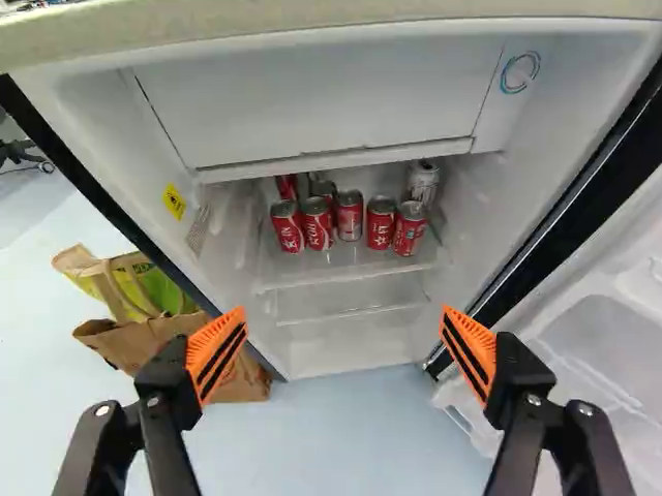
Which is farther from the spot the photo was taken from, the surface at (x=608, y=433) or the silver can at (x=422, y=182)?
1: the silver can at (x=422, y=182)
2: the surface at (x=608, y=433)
1
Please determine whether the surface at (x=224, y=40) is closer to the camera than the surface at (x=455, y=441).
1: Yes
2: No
1
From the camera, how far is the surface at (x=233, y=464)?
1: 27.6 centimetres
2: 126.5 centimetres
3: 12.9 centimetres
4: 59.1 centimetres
4
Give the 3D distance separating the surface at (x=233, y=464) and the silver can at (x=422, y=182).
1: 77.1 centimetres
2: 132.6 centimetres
1
